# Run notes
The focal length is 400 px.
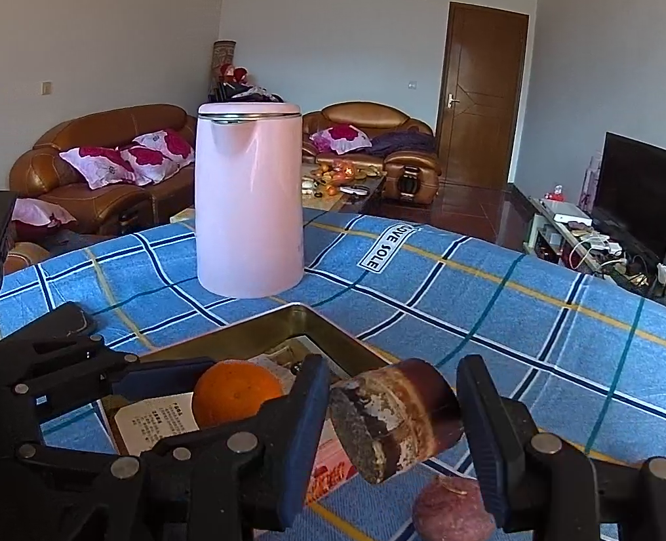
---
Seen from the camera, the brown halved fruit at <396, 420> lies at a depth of 10.6 centimetres.
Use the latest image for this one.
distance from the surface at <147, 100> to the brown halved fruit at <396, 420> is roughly 384.9 centimetres
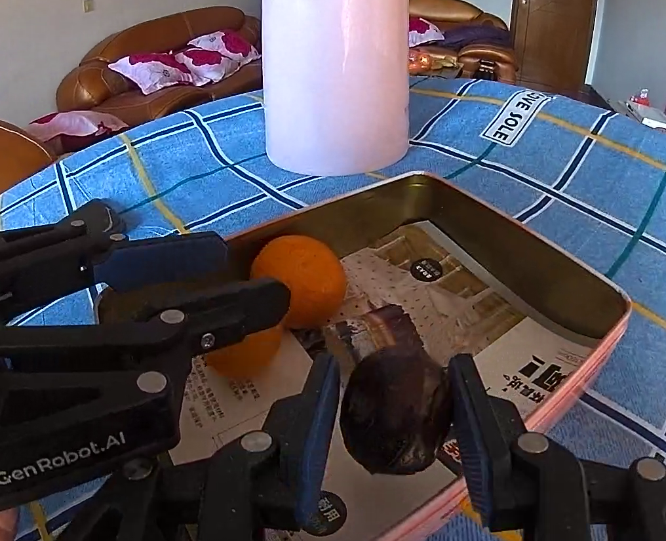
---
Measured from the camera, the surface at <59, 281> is 12.5 centimetres away.
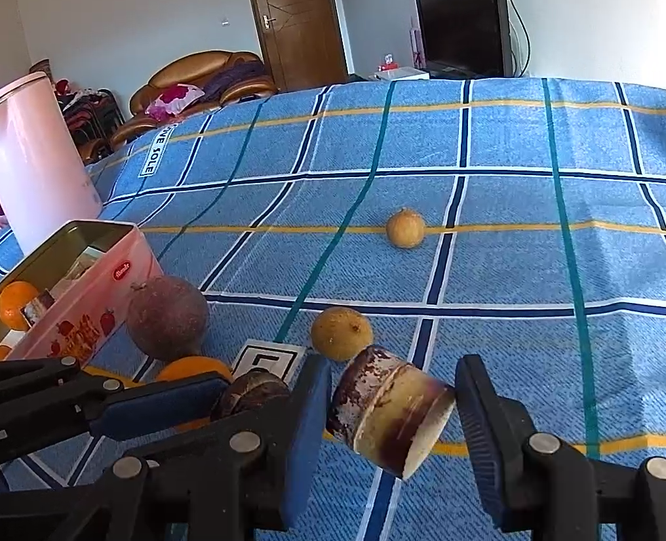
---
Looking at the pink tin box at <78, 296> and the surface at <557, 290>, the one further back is the pink tin box at <78, 296>.
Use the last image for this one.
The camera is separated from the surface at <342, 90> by 40.0 centimetres.
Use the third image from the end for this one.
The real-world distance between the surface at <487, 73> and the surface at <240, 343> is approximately 433.1 centimetres.
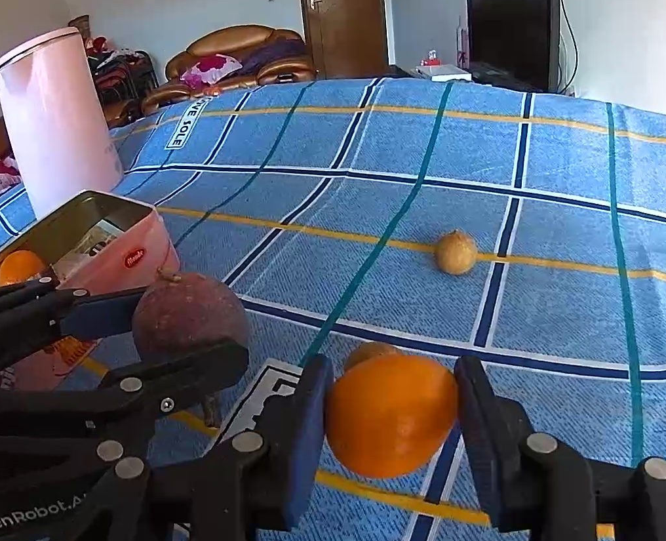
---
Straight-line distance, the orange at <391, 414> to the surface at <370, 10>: 451.6 centimetres.
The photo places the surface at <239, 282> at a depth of 25.0 centimetres.
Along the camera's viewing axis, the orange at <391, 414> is 9.5 centimetres out.
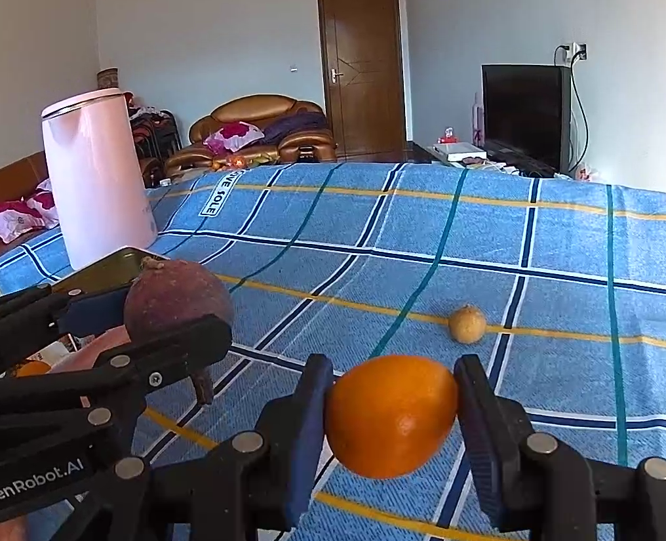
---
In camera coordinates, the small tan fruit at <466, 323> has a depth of 24.8 centimetres.
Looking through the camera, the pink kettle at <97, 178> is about 42.3 centimetres away.
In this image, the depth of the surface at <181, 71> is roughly 374.3 centimetres.
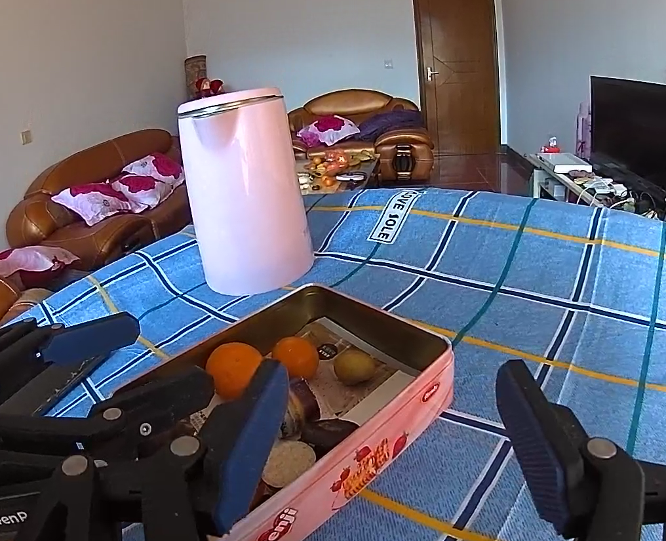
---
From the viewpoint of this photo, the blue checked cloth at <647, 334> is 26.0 centimetres away.
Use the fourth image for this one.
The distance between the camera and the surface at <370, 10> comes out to 363.0 centimetres.
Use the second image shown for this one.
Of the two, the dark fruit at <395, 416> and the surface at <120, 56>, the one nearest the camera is the dark fruit at <395, 416>.
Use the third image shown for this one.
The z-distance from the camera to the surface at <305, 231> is 30.0 centimetres.
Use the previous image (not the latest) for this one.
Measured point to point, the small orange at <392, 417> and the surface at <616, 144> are 155.9 centimetres apart.
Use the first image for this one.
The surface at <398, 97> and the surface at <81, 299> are 407.9 centimetres apart.
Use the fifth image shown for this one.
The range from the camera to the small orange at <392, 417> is 9.4 centimetres.
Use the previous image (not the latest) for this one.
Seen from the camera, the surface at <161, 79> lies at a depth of 374.6 centimetres.
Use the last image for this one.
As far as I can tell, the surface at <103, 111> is 284.3 centimetres from the camera.
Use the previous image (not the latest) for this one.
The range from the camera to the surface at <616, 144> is 116.3 centimetres.
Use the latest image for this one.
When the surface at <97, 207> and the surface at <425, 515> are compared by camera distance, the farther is the surface at <97, 207>.
